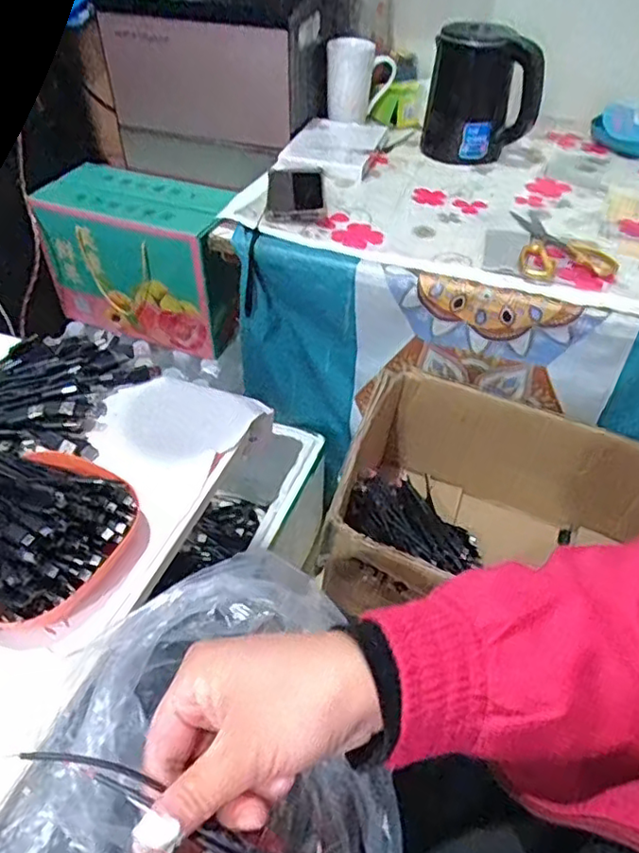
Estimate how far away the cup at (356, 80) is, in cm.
104.2
